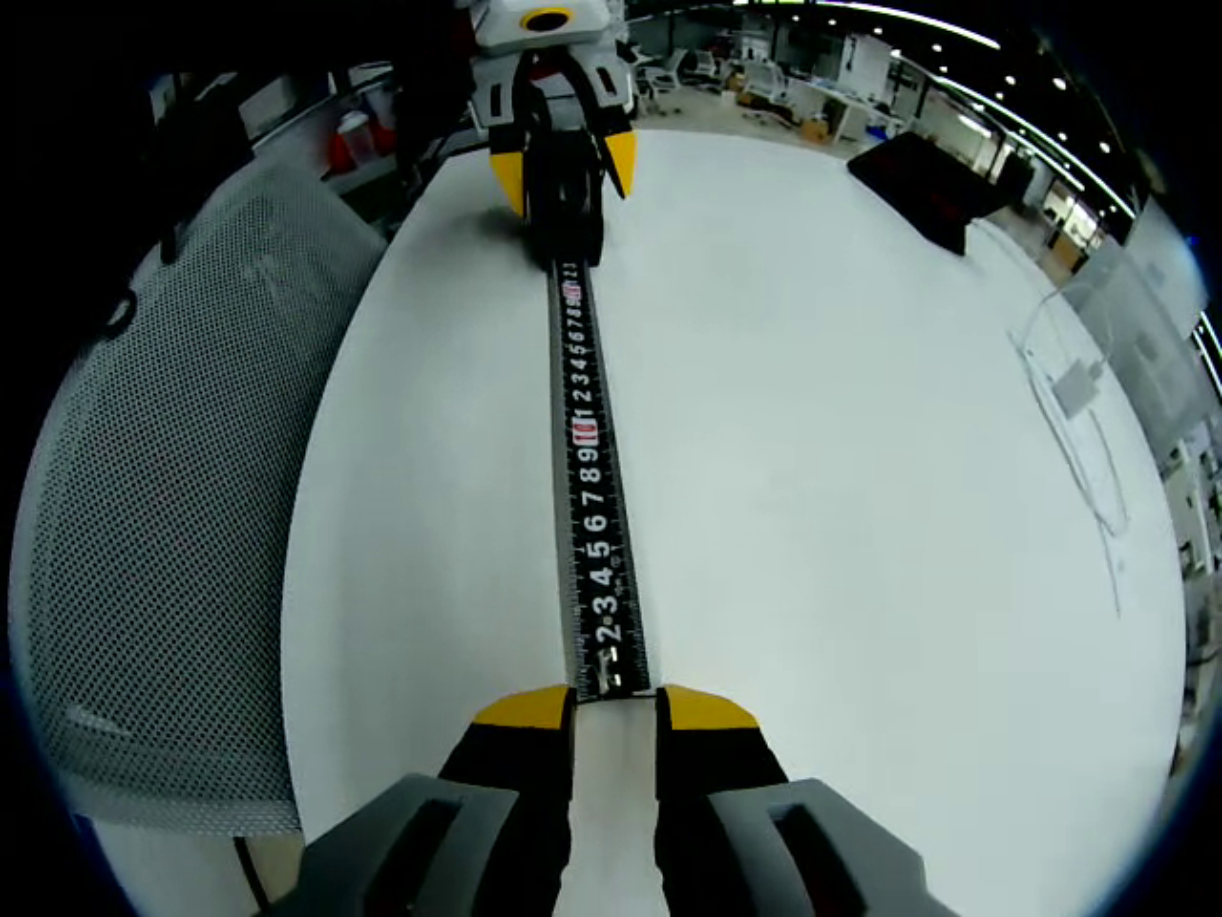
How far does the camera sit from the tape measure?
Roughly 13.8 cm.
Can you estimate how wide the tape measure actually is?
Roughly 2.5 cm.
